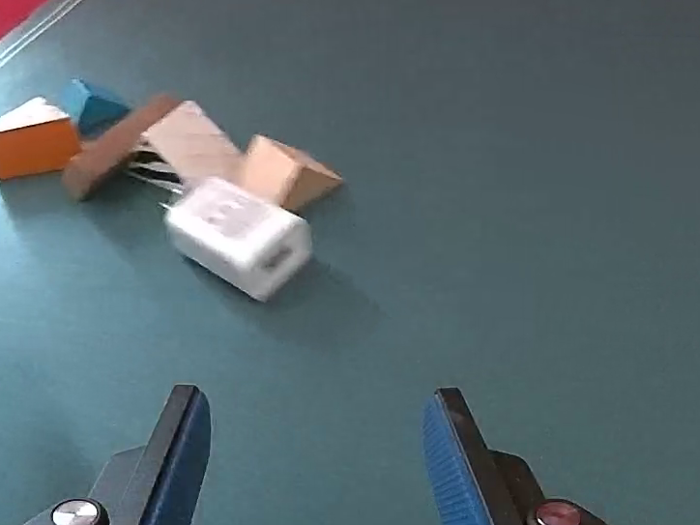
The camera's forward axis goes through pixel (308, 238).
1. Estimate where the white plug-in charger is relative to the camera in 3D, returning x, y, z in metres with axes x forward, y right, z up.
[0.202, -0.029, 0.005]
